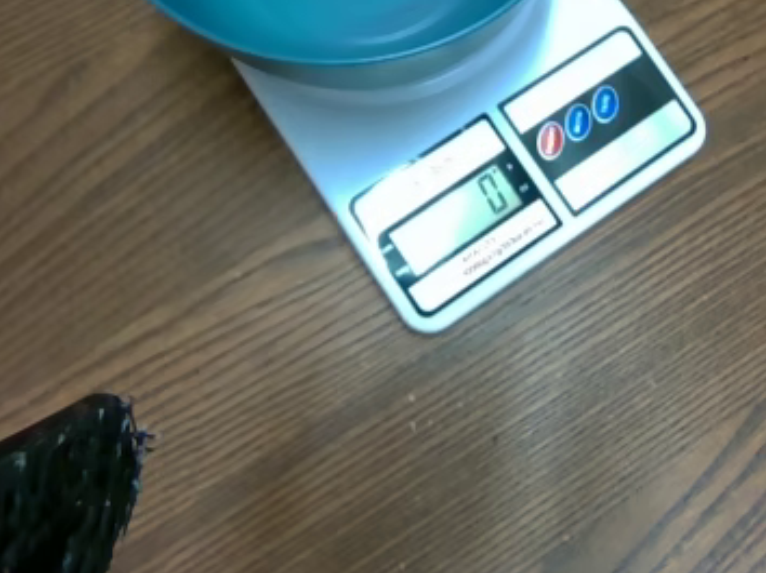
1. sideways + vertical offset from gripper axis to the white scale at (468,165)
0.004 metres to the left; 0.045 metres down
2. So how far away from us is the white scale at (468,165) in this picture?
about 0.285 metres
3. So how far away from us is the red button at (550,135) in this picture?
about 0.291 metres
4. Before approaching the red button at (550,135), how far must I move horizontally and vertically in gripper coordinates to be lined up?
0.030 metres to the right; 0.036 metres down
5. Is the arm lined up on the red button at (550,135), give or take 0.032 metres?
no
